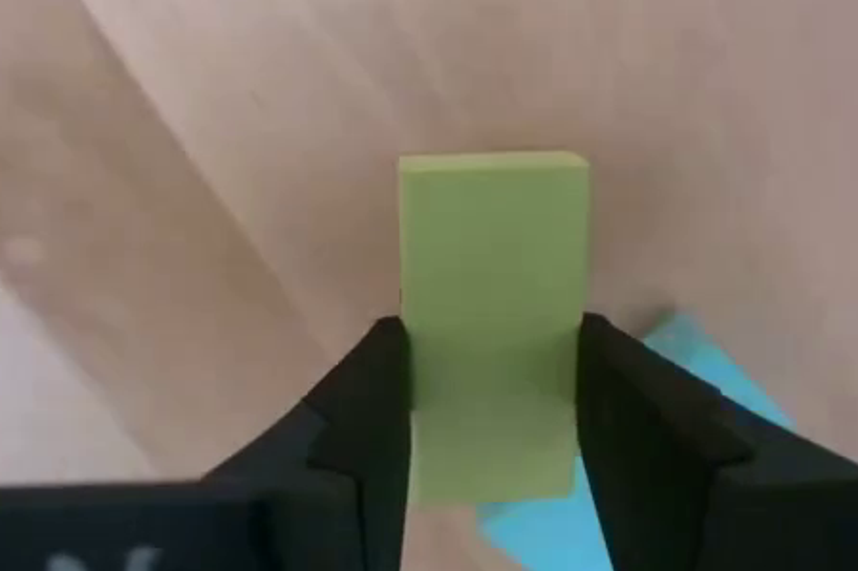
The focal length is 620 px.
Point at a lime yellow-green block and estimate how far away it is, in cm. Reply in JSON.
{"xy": [492, 205], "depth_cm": 9.0}
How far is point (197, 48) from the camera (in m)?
0.105
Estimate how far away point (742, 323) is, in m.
0.116
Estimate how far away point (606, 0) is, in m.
0.103
